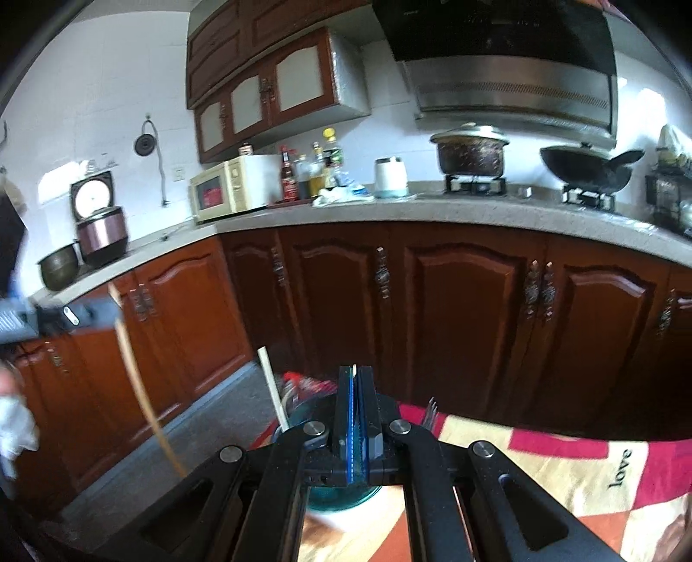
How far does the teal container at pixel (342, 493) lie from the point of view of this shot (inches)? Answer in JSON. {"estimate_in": 8.1}
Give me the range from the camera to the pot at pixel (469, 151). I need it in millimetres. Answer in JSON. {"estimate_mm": 597}
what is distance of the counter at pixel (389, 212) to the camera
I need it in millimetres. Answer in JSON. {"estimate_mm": 625}
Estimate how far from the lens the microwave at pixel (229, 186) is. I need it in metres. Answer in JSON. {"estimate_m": 1.145}
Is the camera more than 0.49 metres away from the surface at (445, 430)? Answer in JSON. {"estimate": false}
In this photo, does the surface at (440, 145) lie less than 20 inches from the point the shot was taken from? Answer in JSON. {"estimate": false}
